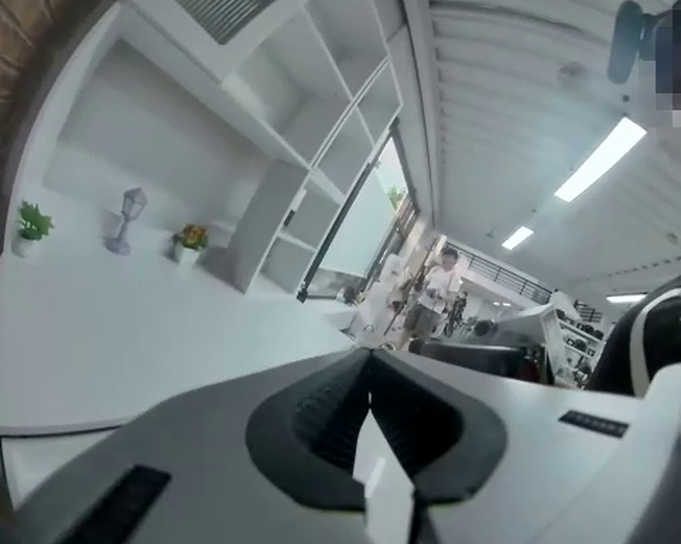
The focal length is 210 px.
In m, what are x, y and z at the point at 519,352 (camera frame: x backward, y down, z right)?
(-0.145, 0.076, 0.152)

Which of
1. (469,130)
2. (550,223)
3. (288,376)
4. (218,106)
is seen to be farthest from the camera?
(550,223)

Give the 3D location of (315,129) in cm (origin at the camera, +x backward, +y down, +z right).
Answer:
(-71.6, -54.6, -10.8)

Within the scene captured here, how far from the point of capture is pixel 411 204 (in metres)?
3.830

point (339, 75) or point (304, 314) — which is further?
point (304, 314)

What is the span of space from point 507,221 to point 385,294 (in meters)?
2.689

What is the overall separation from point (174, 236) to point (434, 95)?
233.9cm

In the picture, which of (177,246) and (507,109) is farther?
(507,109)

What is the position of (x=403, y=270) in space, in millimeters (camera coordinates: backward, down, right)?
(-2929, -11, 887)

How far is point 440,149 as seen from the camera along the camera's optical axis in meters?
2.336

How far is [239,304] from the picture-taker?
684mm

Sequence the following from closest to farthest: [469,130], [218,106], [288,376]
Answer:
[288,376]
[218,106]
[469,130]

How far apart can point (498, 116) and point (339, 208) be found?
2032 millimetres

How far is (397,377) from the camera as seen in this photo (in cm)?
8.5

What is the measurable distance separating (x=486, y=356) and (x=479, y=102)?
8.054 feet

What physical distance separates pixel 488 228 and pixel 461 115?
2856mm

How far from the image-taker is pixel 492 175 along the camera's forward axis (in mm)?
2317

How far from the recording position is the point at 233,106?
1.472 ft

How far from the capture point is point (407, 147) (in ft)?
7.857

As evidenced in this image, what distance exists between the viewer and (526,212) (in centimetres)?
254.5

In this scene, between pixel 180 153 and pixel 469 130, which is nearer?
pixel 180 153

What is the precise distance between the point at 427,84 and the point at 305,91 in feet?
4.774

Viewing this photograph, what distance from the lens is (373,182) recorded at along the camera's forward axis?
230.6 centimetres
